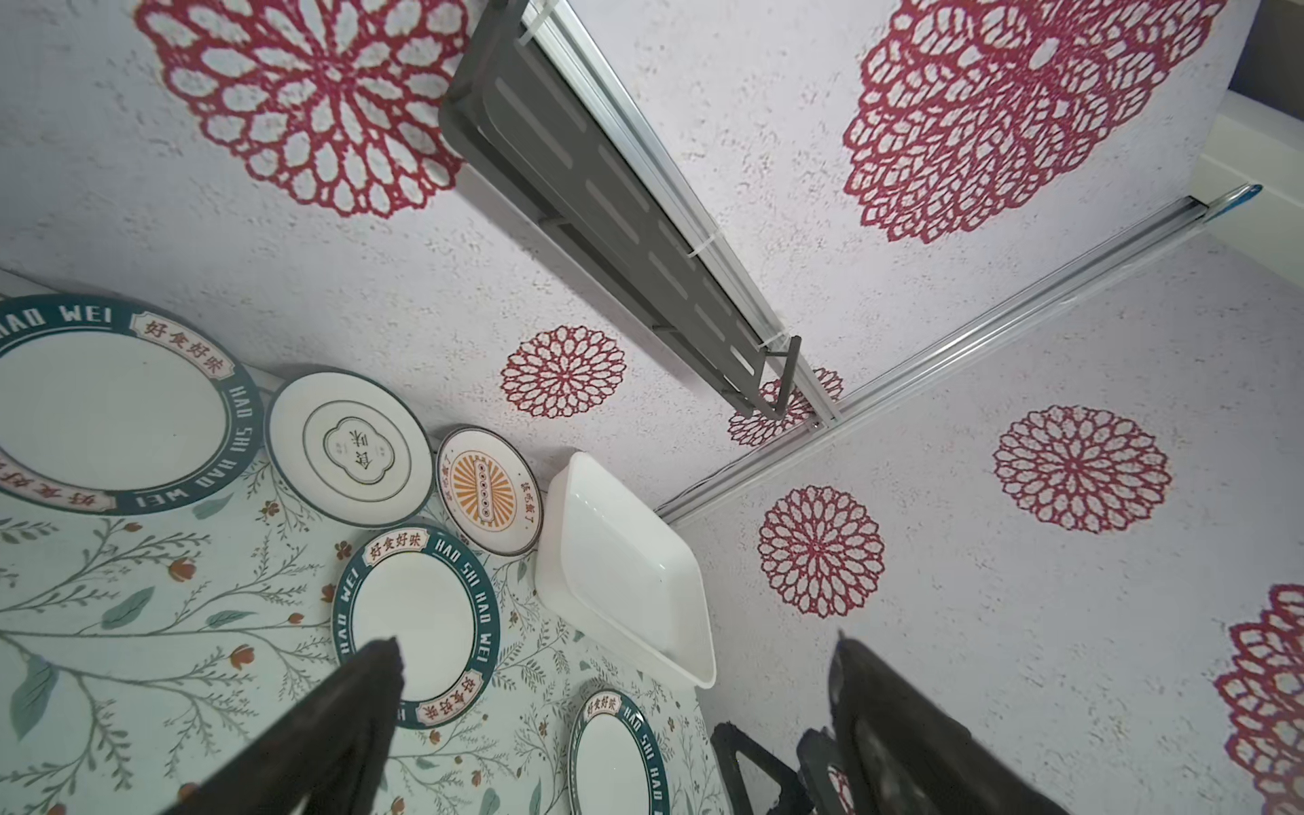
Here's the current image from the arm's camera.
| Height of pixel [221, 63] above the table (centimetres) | 23 |
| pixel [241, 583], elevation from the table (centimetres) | 0 |
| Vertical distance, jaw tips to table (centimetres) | 37 |
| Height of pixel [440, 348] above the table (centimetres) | 11 |
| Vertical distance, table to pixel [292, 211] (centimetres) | 16 |
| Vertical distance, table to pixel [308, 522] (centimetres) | 0 |
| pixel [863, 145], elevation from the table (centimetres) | 58 |
